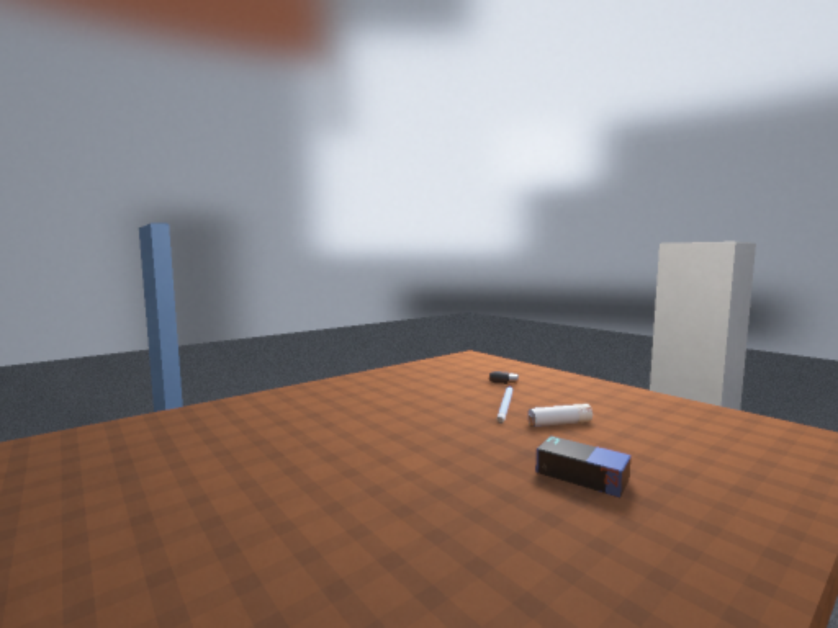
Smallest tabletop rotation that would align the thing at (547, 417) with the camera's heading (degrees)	77°
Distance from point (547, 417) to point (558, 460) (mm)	104 mm
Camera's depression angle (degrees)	7°
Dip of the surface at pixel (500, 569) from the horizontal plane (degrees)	0°
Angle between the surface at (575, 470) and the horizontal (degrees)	90°
